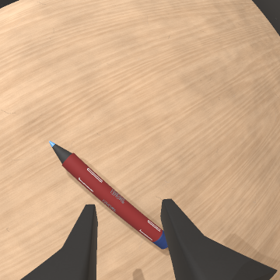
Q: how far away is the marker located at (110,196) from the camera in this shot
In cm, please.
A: 16.1 cm.
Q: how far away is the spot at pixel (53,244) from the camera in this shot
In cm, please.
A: 15.1 cm.
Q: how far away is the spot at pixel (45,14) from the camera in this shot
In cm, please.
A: 18.9 cm.
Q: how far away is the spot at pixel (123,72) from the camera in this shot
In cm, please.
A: 20.3 cm.
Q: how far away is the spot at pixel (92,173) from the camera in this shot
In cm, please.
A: 16.1 cm.
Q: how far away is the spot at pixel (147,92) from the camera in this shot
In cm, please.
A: 20.7 cm.
